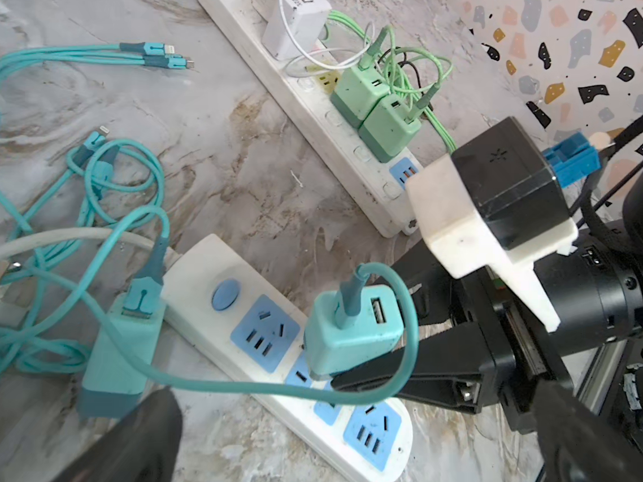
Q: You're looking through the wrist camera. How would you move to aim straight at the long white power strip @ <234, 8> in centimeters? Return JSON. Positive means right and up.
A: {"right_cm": -11.9, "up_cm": 6.9}
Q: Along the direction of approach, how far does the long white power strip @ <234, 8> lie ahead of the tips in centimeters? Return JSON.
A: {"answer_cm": 33.3}
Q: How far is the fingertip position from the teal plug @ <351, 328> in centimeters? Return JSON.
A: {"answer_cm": 7.4}
